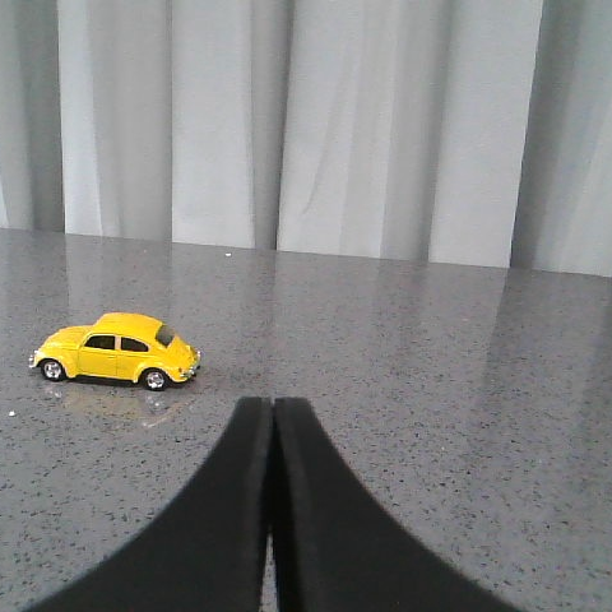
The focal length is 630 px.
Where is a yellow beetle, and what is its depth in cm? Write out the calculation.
Position in the image: (128, 347)
Edge pixels: (45, 342), (200, 356)
Size in pixels = sqrt((200 - 45)^2 + (356 - 342)^2) = 156 px
Physical size: about 10.3 cm
Depth = focal length * physical size / size in pixels = 630 * 10.3 / 156 = 41.6 cm
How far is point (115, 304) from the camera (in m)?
0.561
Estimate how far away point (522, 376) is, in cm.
47.0
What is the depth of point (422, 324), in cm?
55.9
